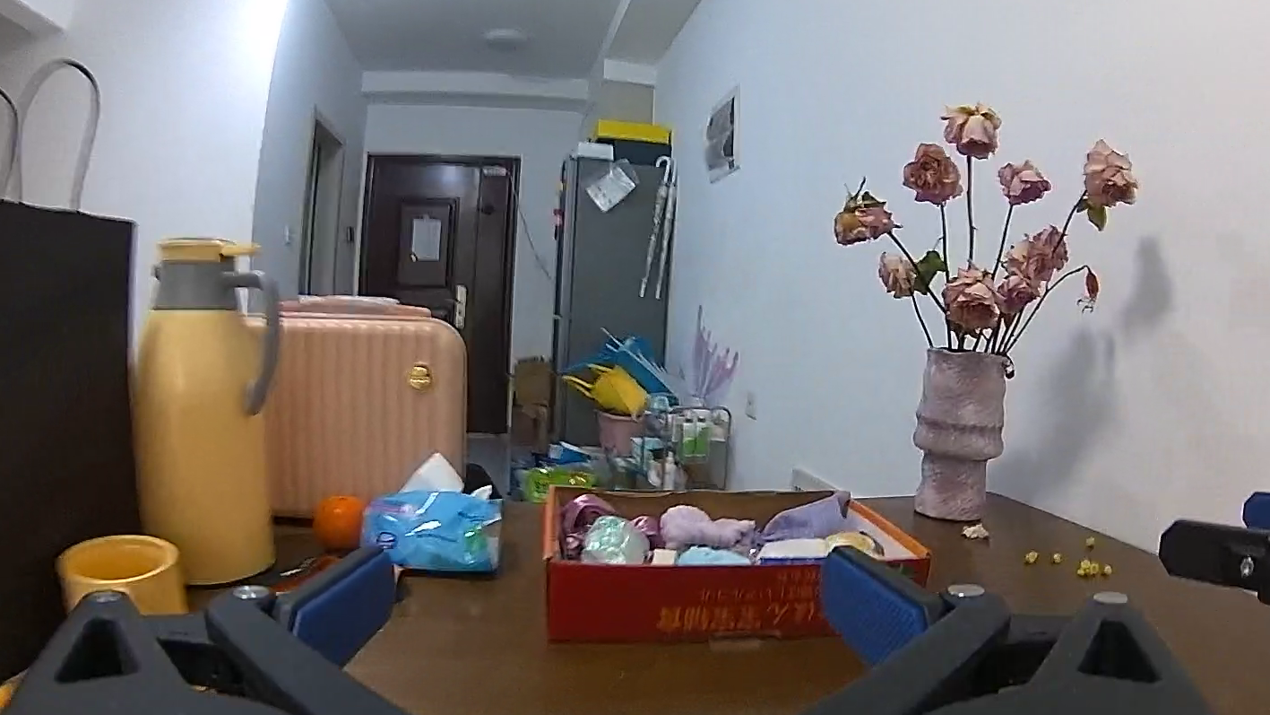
front-most of the blue plastic tissue pack, the brown wooden desk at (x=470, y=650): the brown wooden desk
longest extent of the blue plastic tissue pack: 13.1 centimeters
the blue plastic tissue pack width: 8.0 centimeters
viewer distance to the small orange fruit: 63.3 centimeters
